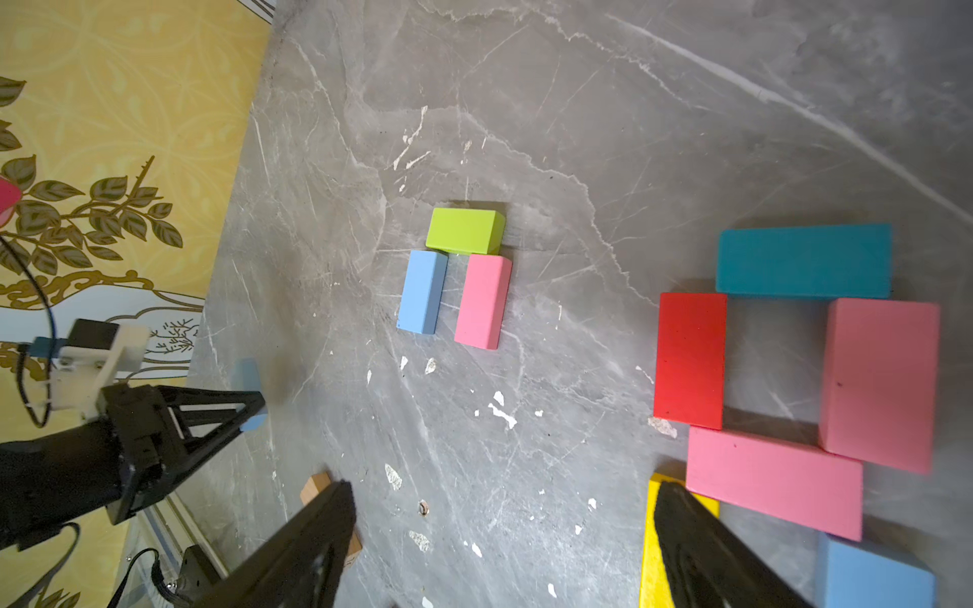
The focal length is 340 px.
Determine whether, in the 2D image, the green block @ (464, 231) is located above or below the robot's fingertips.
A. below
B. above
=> B
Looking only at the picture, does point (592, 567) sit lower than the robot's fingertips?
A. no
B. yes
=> B
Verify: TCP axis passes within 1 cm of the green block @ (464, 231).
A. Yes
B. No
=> B
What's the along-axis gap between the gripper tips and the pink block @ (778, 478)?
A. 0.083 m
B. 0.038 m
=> B
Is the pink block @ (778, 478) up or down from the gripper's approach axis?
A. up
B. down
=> B
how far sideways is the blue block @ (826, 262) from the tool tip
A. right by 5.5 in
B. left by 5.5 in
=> A
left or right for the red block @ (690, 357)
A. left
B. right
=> B
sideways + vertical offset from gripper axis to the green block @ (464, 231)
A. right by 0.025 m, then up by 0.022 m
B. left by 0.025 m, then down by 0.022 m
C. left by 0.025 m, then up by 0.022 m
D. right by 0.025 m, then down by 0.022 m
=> C
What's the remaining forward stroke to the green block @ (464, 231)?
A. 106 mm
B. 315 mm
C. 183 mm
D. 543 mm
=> C
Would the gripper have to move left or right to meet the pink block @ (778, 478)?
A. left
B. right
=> B
